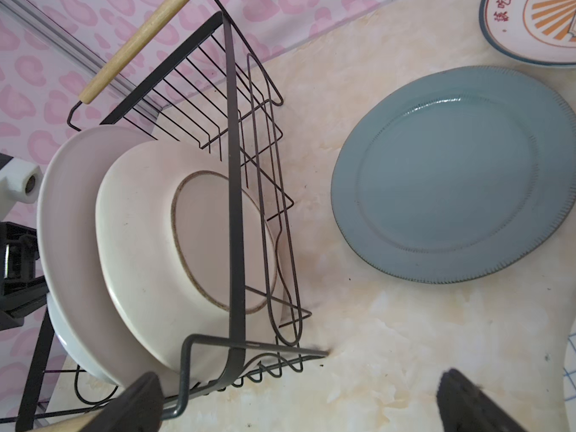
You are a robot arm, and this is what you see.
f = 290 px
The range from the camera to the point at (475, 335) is 230mm.
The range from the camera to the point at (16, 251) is 244mm.
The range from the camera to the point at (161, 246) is 210mm.
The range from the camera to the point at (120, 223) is 201mm.
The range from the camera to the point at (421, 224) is 283mm.
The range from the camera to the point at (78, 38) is 704mm.
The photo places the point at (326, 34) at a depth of 505mm.
